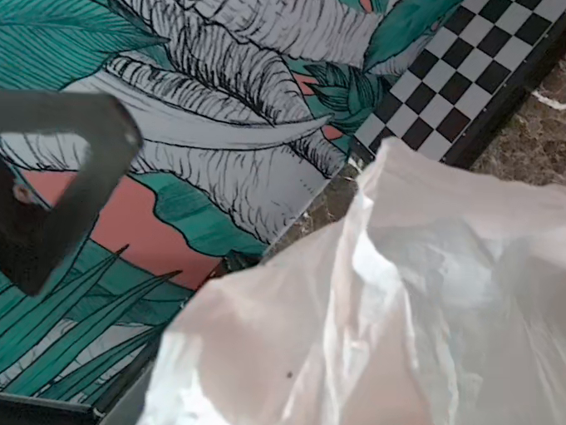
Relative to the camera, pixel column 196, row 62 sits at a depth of 61.5 cm.
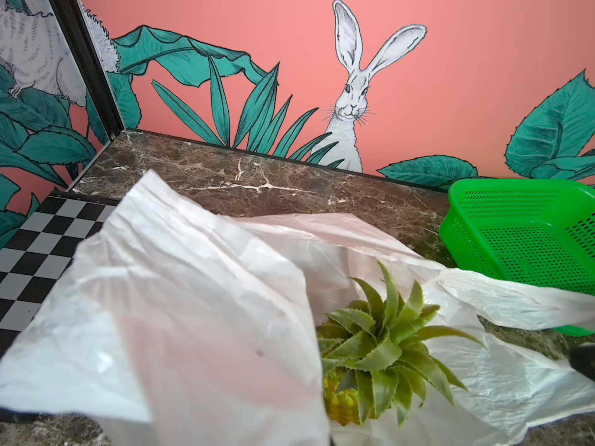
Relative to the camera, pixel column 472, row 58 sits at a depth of 46.2 cm.
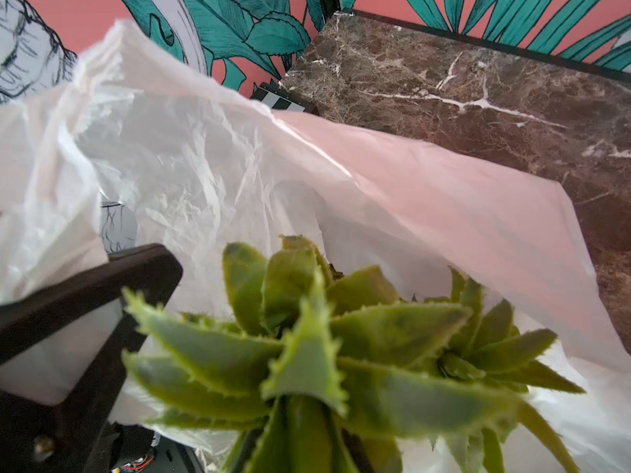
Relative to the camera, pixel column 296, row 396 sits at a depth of 6.7 cm.
